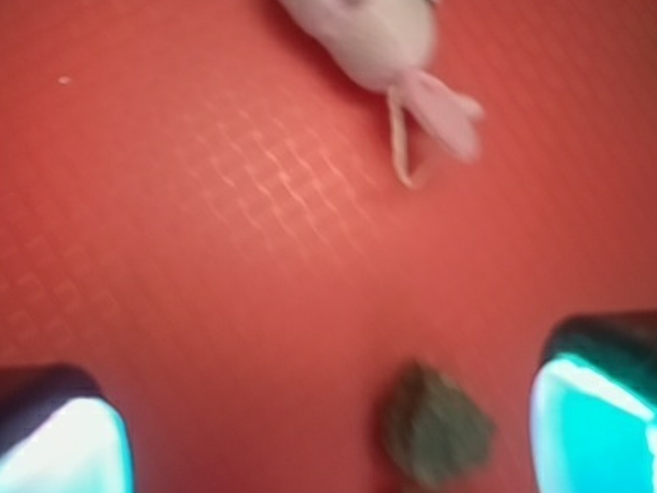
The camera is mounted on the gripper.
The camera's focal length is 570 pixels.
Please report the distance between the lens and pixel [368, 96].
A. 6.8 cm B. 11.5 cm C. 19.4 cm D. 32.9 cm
C
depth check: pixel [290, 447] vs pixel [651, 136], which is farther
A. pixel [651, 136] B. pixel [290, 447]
A
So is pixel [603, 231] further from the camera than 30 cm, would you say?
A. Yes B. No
B
